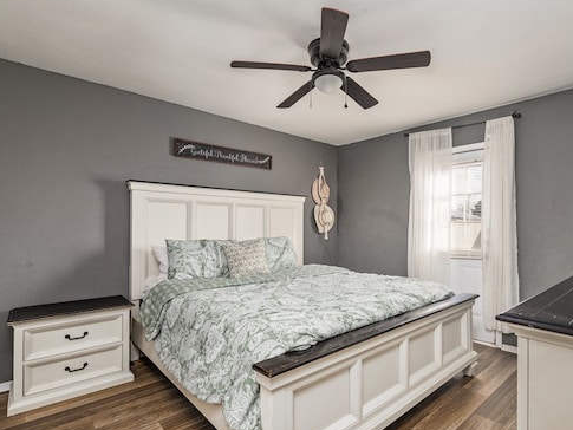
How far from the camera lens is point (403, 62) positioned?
1.87 m

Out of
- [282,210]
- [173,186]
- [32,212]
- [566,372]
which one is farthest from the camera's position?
[282,210]

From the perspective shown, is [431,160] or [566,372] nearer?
[566,372]

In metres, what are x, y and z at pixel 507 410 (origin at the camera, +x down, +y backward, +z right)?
(1.31, -1.99, 1.49)

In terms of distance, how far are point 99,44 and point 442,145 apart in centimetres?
337

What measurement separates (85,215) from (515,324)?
316 cm

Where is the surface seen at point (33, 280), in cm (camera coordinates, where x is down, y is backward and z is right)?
(52, -268, -199)

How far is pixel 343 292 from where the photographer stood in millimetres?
2334

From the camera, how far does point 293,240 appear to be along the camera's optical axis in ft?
13.8

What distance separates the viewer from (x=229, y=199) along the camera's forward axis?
3651 millimetres

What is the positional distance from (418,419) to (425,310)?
0.69m

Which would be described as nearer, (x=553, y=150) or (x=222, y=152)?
(x=553, y=150)

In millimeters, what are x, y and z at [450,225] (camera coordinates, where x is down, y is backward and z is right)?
(118, -3548, 1907)

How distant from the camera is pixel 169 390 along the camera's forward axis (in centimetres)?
245

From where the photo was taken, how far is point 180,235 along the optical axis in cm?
334

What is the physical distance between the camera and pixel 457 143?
3.53m

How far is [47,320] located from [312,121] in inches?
123

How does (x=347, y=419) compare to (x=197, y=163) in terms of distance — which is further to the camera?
(x=197, y=163)

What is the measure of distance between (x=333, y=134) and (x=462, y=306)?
278 centimetres

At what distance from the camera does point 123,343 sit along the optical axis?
2600 millimetres

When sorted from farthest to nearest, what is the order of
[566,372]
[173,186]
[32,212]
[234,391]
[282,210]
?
[282,210] → [173,186] → [32,212] → [234,391] → [566,372]

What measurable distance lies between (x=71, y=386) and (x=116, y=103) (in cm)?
237

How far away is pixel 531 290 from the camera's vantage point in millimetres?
2948
